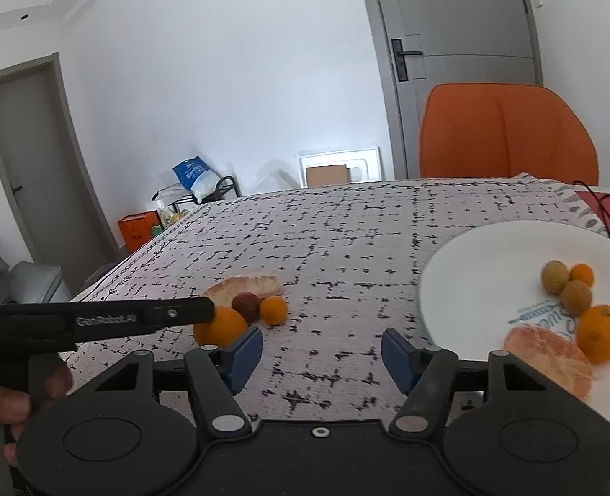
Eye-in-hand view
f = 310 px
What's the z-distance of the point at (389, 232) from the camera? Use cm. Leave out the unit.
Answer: 33
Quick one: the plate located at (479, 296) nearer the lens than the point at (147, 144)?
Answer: Yes.
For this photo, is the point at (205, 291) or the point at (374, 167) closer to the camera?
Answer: point at (205, 291)
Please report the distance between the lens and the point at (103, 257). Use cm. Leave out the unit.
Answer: 248
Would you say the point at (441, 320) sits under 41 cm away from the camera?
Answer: Yes.
